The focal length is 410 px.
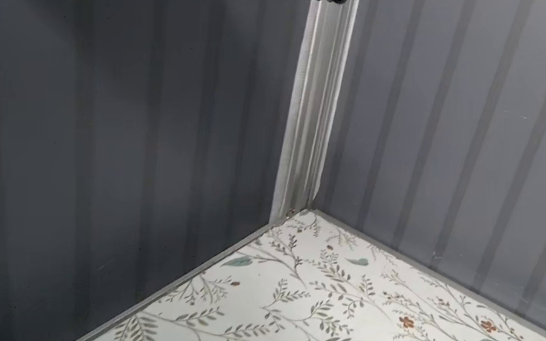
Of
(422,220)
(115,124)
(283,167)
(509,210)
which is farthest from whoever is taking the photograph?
(283,167)

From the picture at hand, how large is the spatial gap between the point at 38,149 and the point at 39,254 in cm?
7.7

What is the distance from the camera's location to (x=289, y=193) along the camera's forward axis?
0.56 meters

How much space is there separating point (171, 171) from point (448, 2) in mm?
335

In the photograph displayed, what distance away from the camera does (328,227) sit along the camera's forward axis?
52.0cm

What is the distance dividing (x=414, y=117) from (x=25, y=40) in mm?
374

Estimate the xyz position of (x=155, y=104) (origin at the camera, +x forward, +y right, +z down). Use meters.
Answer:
(0.374, -0.095, -0.053)

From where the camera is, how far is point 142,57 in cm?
34.8

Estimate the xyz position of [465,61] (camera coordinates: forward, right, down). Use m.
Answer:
(0.420, 0.216, -0.115)

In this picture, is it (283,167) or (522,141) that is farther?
(283,167)

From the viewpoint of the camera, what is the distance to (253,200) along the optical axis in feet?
1.75

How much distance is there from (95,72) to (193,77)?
89 mm

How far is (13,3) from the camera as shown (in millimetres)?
274

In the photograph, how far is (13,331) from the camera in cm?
34.3

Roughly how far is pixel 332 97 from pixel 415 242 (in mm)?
210

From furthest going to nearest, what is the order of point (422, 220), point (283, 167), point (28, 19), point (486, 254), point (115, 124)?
point (283, 167), point (422, 220), point (486, 254), point (115, 124), point (28, 19)

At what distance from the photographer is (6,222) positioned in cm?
31.8

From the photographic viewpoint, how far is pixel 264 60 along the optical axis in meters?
0.46

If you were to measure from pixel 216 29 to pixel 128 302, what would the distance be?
250 millimetres

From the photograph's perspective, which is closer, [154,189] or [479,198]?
[154,189]

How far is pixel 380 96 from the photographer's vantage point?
0.50 m

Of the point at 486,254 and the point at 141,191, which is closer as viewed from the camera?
the point at 141,191

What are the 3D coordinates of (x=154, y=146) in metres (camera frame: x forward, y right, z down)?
(0.390, -0.099, -0.021)
